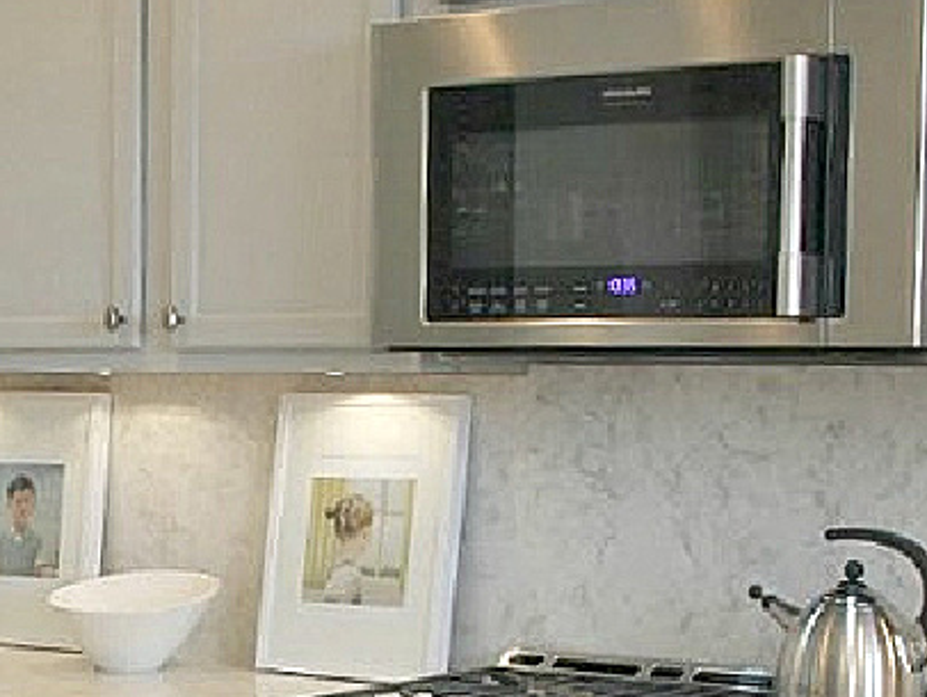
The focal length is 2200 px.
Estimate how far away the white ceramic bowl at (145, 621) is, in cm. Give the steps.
Opposite edges: (52, 609), (221, 583)
Real span ≈ 28.1 cm
Span in pixels = √((221 − 52)² + (609 − 583)²) = 171 px
Depth = focal length × real span ÷ span in pixels = 2200 × 28.1 ÷ 171 = 361.5 cm
